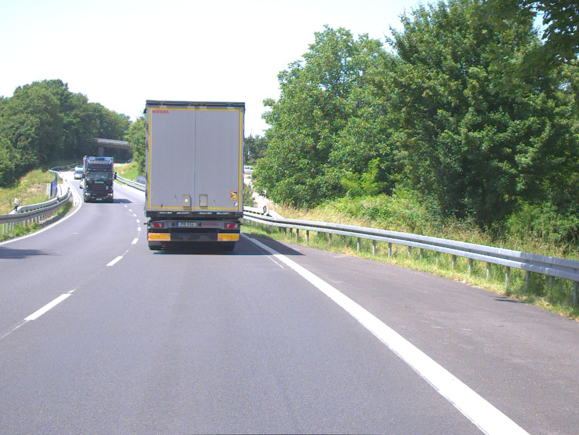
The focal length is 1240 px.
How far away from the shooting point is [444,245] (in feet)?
97.7

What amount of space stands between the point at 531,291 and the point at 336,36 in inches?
2319

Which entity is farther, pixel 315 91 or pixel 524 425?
pixel 315 91

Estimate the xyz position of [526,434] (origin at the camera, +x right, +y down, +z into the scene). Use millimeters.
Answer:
(1470, 1333, 7714)

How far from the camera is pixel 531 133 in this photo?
36259mm

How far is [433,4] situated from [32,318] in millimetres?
28420

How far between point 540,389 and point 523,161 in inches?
1051

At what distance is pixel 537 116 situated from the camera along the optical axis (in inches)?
1405

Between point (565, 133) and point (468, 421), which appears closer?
point (468, 421)

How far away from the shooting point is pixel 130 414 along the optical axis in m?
8.14

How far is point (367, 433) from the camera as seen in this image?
7.73m

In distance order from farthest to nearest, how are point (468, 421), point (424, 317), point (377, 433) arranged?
point (424, 317) > point (468, 421) > point (377, 433)

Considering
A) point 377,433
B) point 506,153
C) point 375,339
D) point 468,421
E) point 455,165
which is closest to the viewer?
point 377,433

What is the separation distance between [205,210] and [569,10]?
61.9ft

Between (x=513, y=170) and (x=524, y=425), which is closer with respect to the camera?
(x=524, y=425)

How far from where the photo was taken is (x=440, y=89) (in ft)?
122

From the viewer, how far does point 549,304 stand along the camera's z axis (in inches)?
751

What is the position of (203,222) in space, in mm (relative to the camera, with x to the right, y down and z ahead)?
(-2387, 146, 34394)

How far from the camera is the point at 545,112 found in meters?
35.4

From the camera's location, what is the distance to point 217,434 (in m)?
7.57

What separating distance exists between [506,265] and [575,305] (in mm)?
5827

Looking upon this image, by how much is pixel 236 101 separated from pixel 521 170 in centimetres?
932

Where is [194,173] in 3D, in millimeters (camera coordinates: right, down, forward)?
(-2418, -1105, 31463)
